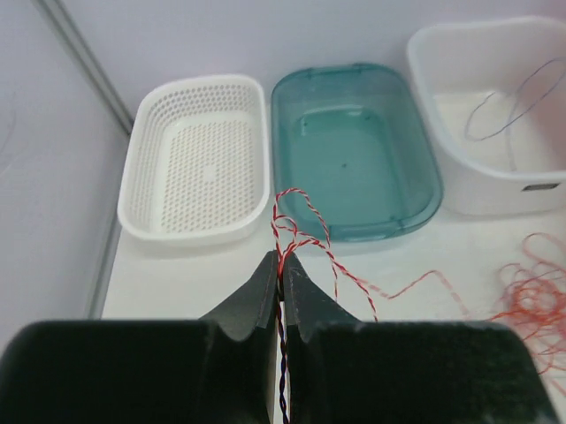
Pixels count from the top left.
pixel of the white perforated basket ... (x=133, y=181)
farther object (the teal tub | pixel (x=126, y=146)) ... pixel (x=126, y=146)
